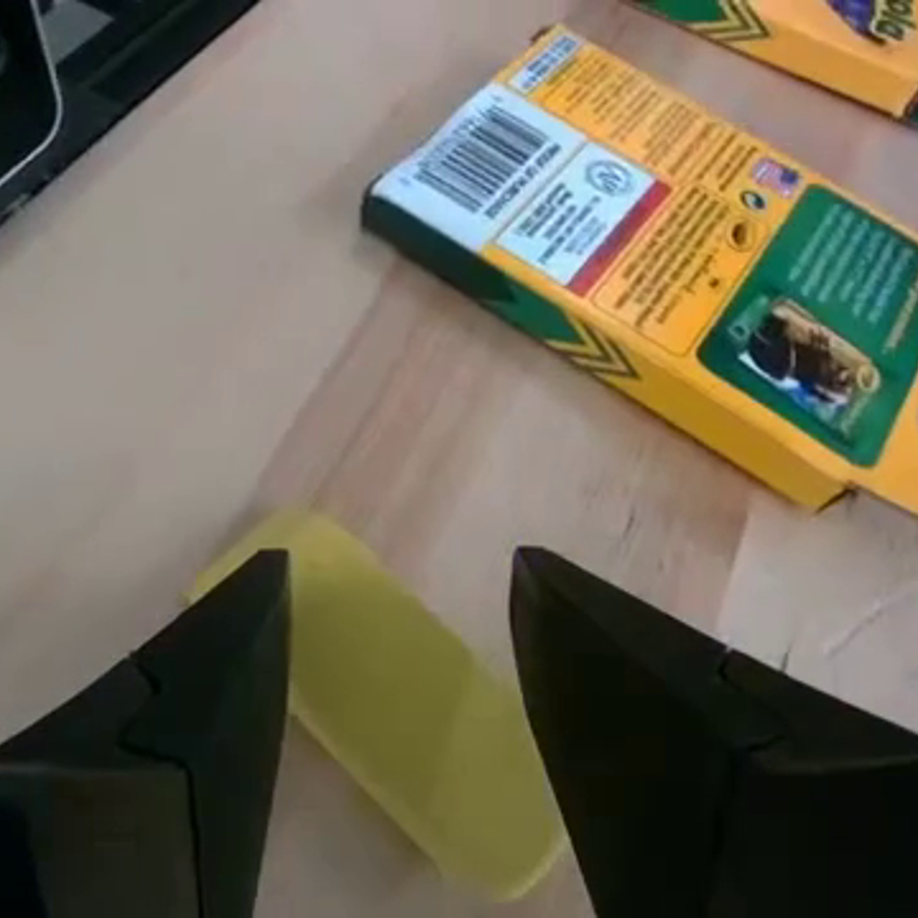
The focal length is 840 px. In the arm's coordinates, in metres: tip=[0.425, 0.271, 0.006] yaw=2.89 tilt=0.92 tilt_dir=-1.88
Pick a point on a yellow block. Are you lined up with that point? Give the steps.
Yellow block: pixel (404, 702)
Spot straight below the gripper: (406, 615)
Gap right in the picture: about -0.001 m
Gap up in the picture: about -0.012 m
Picture right, in the arm's axes = (cos(yaw), sin(yaw)) = (cos(2.89), sin(2.89)) = (-0.969, 0.249)
Picture up, in the arm's axes = (-sin(yaw), cos(yaw)) = (-0.249, -0.969)
Move = gap right * picture right + gap up * picture up = -0.001 * (-0.969, 0.249) + (-0.012) * (-0.249, -0.969) = (0.004, 0.011) m
Target = tip + move = (0.425, 0.271) + (0.004, 0.011) = (0.429, 0.282) m
Length of the move = sqrt(0.004^2 + 0.011^2) = 0.012 m
Lined up (within 0.02 m)? 0.012 < 0.02, so yes
